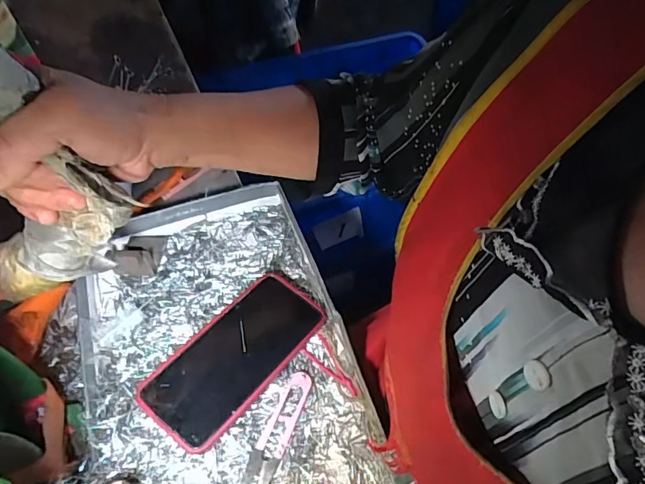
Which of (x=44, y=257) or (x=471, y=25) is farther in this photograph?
(x=44, y=257)

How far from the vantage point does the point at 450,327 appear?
0.250 metres

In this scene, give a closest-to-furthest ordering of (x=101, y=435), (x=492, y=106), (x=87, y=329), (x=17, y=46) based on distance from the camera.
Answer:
(x=492, y=106), (x=101, y=435), (x=87, y=329), (x=17, y=46)

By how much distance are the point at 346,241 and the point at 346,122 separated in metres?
0.608

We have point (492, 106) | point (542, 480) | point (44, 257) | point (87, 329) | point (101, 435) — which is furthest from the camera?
point (87, 329)

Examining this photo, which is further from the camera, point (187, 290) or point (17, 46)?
point (17, 46)

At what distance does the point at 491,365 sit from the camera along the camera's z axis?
227mm

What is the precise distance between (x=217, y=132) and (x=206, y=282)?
199mm

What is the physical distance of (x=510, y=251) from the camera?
7.40 inches

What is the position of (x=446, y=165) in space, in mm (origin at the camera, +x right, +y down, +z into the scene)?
(74, -46, 270)

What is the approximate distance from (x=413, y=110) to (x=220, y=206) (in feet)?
0.894

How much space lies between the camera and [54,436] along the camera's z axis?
1.171 ft

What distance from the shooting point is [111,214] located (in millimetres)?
280

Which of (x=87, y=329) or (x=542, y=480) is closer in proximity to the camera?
(x=542, y=480)

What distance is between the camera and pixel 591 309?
161mm

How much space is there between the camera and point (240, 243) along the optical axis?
506 mm

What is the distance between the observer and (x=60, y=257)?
1.049ft

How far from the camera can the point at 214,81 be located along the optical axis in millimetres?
1061

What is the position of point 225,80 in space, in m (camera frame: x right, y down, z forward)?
(-0.220, -0.370, 1.068)

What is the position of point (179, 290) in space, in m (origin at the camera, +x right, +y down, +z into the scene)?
(-0.139, 0.047, 0.469)

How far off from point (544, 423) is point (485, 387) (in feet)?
0.126

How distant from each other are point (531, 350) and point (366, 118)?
0.224m

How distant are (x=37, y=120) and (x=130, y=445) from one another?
0.253m
